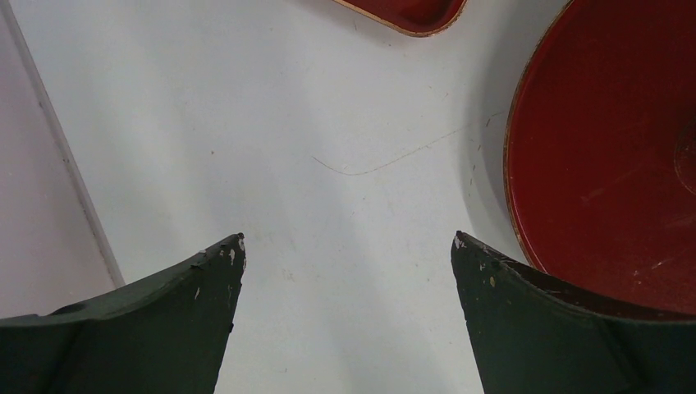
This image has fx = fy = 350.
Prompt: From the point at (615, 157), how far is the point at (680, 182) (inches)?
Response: 1.8

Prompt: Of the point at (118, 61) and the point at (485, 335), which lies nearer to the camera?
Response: point at (485, 335)

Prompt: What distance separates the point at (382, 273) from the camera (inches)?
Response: 11.7

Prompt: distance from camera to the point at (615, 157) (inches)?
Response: 9.7

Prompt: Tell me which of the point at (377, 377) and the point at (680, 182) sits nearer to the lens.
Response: point at (680, 182)

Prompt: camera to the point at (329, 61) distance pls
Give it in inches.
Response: 11.1

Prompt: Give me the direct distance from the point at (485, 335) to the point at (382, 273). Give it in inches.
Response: 7.4

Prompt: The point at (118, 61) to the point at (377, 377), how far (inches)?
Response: 14.5

